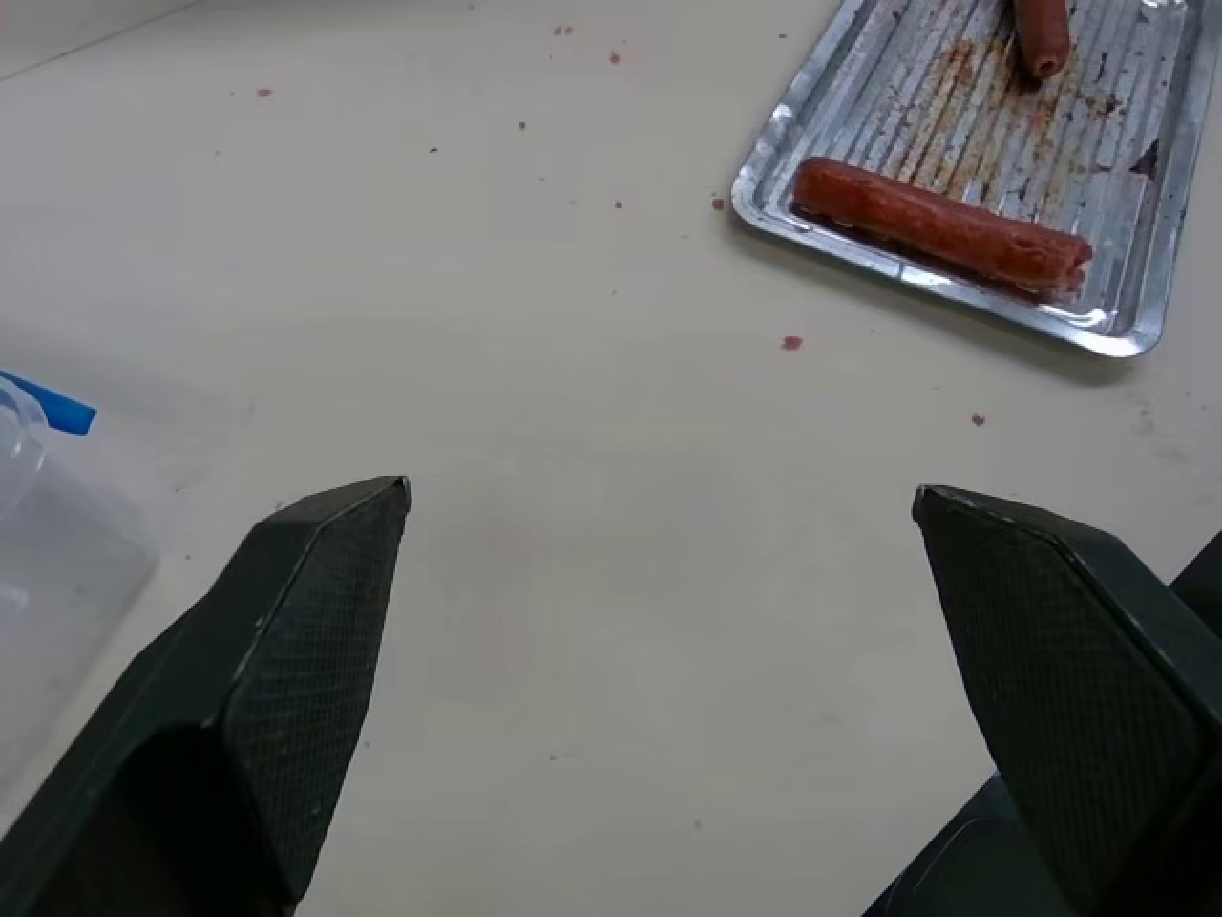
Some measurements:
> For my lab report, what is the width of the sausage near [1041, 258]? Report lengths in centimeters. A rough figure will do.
2 cm
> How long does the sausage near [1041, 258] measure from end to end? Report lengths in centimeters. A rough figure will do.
9 cm
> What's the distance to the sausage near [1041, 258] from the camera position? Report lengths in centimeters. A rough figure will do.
23 cm
